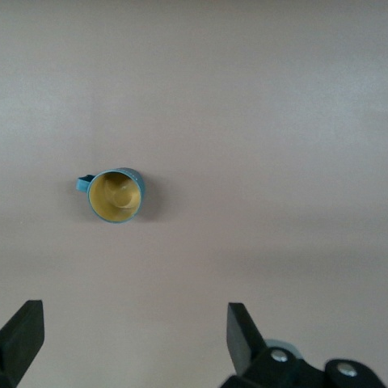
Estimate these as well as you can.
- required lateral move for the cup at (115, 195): left
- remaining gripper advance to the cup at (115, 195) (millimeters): 399
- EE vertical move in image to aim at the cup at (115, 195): up
